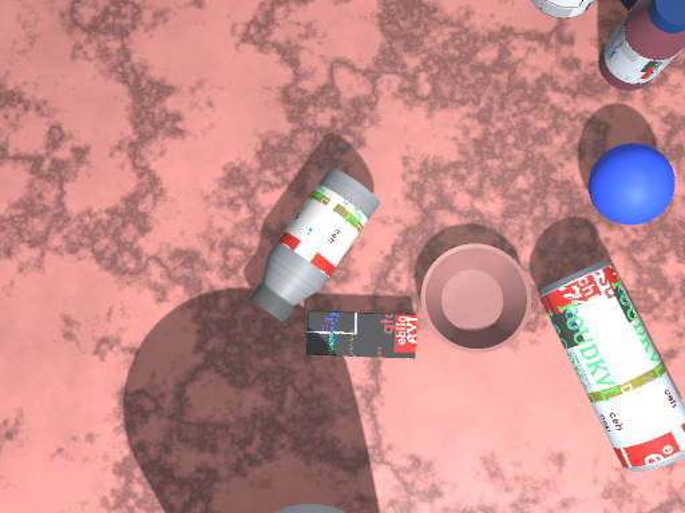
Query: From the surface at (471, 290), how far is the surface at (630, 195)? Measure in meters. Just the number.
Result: 0.126
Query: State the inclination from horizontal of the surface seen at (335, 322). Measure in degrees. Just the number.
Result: 0
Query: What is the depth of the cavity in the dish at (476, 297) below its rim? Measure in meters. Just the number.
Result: 0.019
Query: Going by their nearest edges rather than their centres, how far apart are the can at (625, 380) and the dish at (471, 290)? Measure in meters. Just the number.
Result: 0.005
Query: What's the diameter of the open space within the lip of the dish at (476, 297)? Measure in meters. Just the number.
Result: 0.070
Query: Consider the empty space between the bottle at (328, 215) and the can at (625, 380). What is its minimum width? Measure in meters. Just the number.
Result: 0.126
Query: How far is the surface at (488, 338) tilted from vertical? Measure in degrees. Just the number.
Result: 35
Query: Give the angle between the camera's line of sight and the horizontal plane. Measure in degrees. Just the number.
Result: 82
